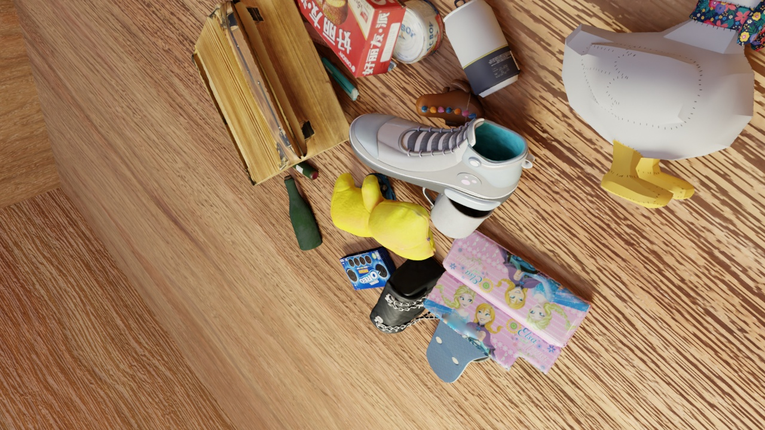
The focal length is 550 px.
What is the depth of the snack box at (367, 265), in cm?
116.6
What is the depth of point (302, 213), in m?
1.222
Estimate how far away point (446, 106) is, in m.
0.737
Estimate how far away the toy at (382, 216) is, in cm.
92.4
